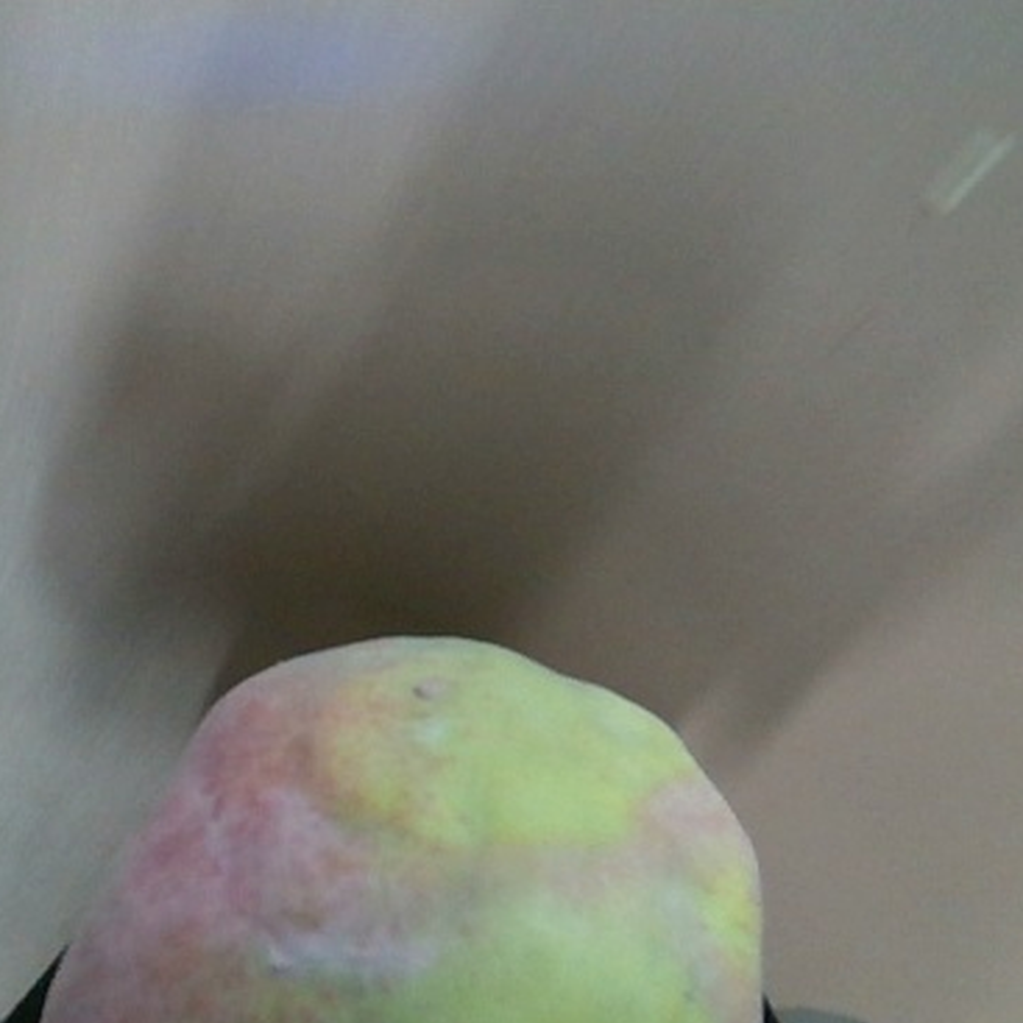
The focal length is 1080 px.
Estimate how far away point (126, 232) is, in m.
0.13
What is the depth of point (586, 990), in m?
0.09
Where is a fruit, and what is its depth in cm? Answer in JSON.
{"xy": [419, 943], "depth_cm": 9.1}
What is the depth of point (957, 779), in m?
0.18
